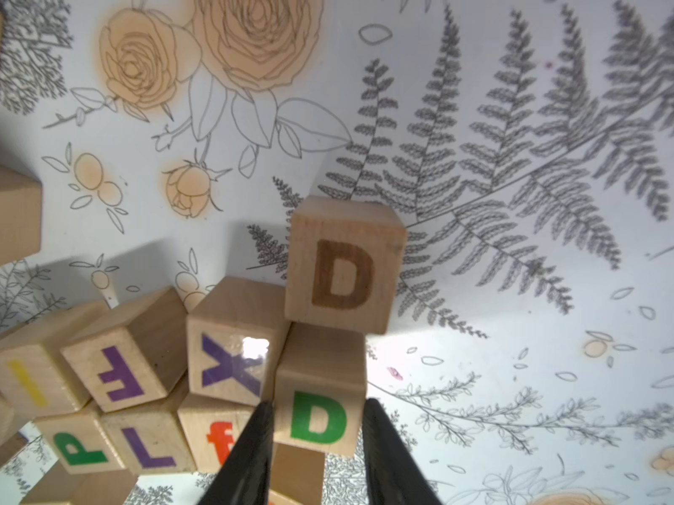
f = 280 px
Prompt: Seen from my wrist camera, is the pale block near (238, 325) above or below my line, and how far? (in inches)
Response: 1.2 inches up.

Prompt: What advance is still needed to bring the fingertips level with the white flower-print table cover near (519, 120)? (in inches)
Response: Around 1.2 inches.

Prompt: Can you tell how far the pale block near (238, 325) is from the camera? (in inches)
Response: Around 3.4 inches.

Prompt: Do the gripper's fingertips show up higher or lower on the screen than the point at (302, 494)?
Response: Higher.

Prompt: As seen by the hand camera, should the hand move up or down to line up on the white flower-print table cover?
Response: Up.

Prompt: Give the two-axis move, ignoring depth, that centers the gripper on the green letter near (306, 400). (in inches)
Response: 0.1 inches left, then 0.3 inches up.

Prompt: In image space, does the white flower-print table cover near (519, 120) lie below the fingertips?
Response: No.

